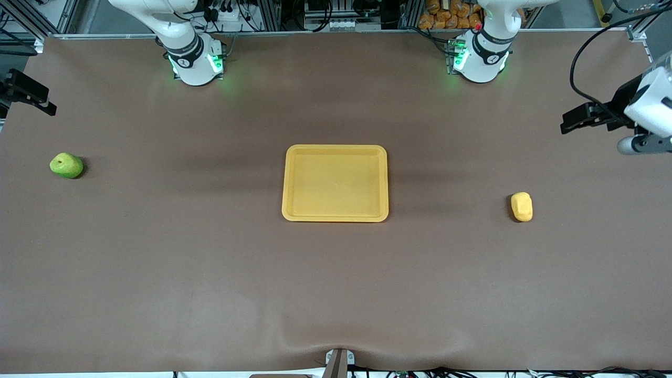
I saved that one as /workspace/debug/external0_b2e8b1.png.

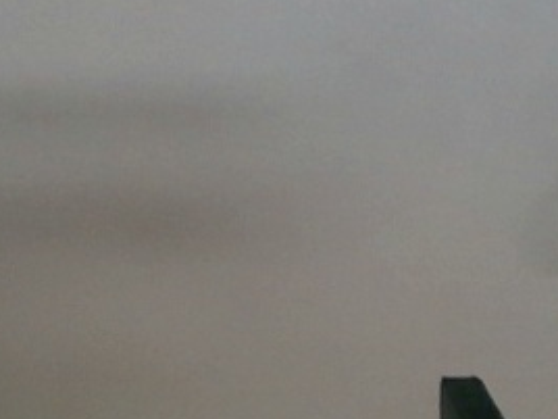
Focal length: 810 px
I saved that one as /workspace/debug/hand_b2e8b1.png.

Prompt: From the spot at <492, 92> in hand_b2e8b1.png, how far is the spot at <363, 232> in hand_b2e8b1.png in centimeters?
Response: 15

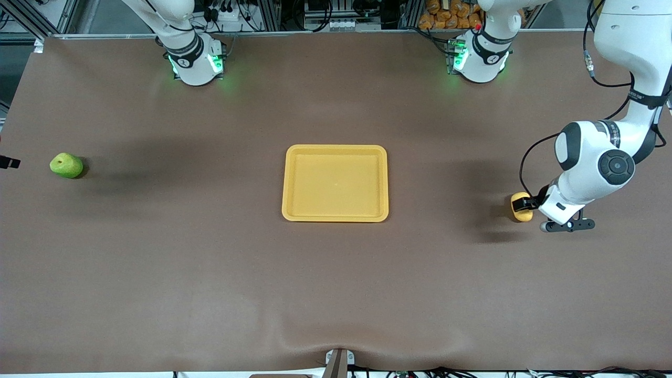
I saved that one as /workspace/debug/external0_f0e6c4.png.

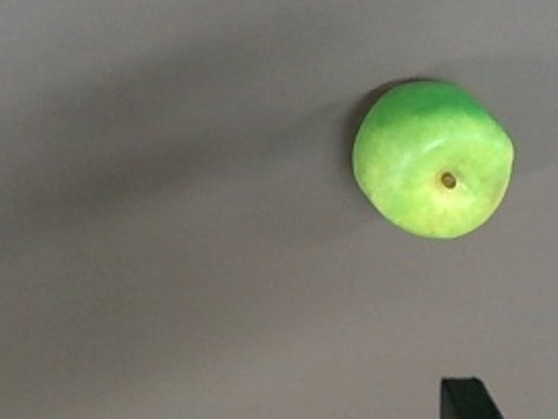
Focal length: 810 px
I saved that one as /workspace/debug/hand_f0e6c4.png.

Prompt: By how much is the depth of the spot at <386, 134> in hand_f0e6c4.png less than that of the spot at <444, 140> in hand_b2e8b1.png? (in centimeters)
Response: 23

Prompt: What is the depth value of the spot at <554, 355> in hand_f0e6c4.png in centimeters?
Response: 55

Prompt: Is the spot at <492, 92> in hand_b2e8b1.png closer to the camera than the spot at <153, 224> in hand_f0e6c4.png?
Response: No

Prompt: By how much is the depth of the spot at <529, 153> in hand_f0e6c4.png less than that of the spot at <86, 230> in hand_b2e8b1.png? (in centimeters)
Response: 18

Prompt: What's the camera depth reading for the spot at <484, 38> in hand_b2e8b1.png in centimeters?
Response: 62

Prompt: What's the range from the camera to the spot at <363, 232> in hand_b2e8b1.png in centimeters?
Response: 67

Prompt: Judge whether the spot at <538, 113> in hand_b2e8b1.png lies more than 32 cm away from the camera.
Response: Yes

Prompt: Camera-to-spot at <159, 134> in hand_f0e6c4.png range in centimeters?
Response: 46

